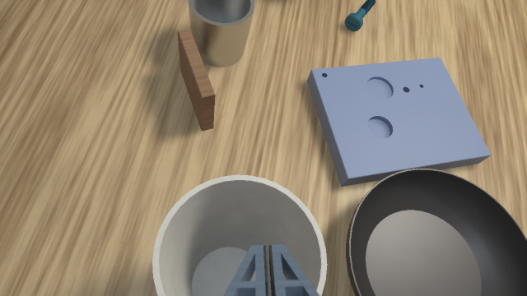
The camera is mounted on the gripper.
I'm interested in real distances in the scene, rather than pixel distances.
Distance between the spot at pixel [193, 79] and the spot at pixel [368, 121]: 16.3 cm
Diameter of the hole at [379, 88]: 2.7 cm
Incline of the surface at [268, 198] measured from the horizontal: 83 deg
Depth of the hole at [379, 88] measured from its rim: 0.4 cm
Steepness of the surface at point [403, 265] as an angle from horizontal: 0 deg
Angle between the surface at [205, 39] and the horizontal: 86 deg
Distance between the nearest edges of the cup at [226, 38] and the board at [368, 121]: 6.7 cm
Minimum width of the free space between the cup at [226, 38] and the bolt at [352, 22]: 11.4 cm
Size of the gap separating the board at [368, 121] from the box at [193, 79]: 10.0 cm
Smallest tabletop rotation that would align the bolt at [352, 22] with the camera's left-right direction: 55 deg
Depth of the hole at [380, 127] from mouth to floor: 0.6 cm
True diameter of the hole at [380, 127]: 2.4 cm
